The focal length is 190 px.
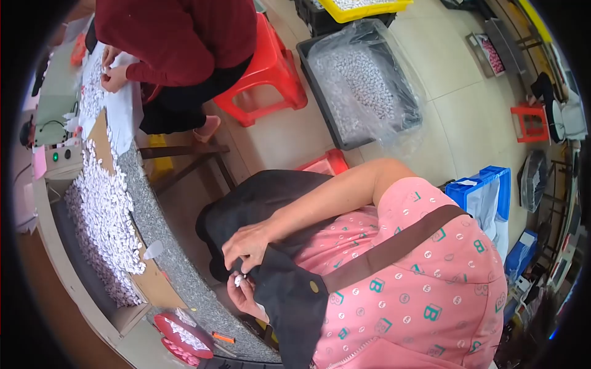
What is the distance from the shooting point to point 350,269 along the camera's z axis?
0.171 metres

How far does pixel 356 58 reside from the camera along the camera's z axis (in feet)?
2.654

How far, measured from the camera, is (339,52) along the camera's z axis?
2.600 feet

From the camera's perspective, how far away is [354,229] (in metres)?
0.291

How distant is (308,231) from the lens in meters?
0.310

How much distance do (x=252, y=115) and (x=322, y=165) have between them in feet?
1.787

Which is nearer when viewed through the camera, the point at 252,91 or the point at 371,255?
the point at 371,255

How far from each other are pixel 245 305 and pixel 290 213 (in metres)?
0.226

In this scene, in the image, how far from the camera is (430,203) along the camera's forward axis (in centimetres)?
17.7

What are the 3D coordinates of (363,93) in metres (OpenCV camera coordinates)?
(0.318, -0.480, 0.902)

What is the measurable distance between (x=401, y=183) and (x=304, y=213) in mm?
153

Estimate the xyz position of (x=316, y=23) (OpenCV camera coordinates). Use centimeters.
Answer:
(5.9, -75.5, 66.1)

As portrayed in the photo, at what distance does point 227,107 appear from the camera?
0.664 metres

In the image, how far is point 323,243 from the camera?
0.291 meters

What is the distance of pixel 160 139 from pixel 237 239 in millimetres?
1142

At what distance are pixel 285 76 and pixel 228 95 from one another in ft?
0.740

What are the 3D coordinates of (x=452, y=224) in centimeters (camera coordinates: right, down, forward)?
(14.5, 4.0, 14.0)

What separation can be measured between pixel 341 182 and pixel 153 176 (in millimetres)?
1226

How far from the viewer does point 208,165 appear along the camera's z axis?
1.010 m
